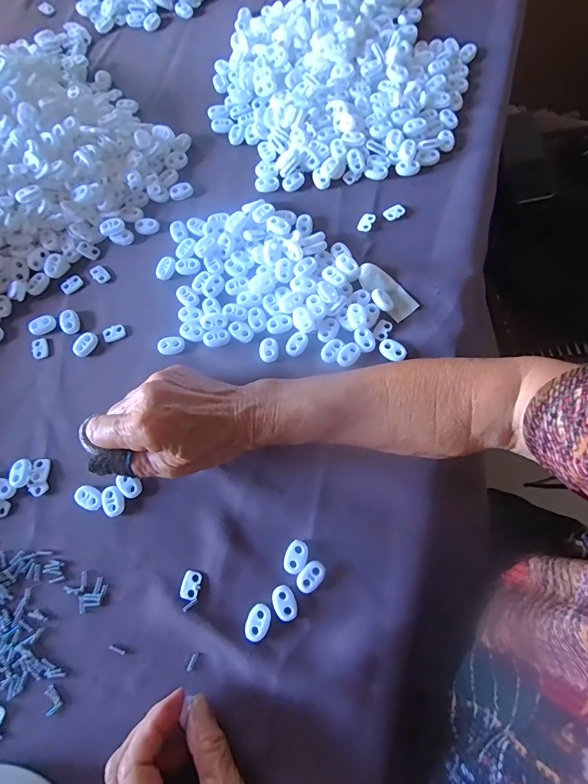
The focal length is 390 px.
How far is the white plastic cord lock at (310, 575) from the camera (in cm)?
28.1
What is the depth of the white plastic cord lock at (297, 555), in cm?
28.6
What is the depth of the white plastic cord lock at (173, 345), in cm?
33.5
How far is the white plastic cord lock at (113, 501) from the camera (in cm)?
30.0
